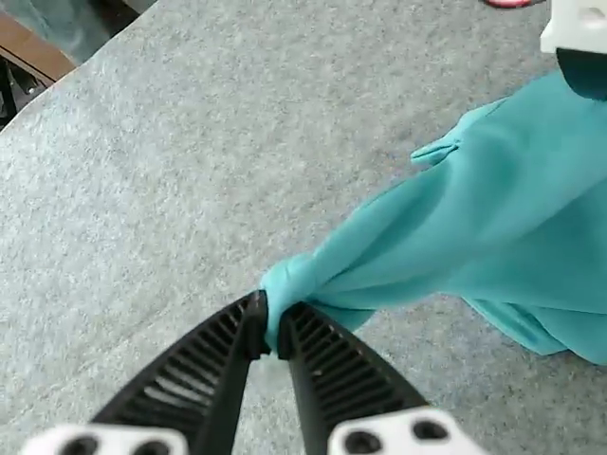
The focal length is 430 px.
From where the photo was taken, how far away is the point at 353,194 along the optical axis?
1.100 ft

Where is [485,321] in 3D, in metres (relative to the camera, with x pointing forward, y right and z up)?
(0.283, 0.125, -0.064)

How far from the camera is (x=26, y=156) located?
0.484 m

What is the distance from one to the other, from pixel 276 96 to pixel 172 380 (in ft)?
1.075

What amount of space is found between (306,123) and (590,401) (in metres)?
0.275

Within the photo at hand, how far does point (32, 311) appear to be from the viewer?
1.399 ft

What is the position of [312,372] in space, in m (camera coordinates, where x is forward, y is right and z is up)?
(0.096, 0.004, -0.033)

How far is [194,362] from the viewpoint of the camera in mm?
96

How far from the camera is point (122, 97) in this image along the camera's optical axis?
0.452m

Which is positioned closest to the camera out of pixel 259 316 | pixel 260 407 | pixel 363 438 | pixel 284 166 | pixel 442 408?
pixel 363 438

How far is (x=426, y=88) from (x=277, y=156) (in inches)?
5.12

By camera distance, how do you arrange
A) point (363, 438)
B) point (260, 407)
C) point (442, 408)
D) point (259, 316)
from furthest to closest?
point (260, 407), point (442, 408), point (259, 316), point (363, 438)

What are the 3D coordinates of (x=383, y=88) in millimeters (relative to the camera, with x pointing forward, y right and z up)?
(348, 73, 109)

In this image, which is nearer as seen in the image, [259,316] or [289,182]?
[259,316]

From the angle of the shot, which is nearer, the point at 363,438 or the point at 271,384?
the point at 363,438

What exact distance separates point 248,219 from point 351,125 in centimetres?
11.4

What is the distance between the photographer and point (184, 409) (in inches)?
3.27

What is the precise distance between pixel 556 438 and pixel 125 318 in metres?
0.333

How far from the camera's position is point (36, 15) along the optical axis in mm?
858

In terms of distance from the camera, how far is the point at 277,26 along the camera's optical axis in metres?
0.401

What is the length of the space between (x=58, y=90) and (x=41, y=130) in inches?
1.94

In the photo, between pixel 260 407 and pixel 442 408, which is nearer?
pixel 442 408

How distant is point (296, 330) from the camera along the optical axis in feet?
0.366
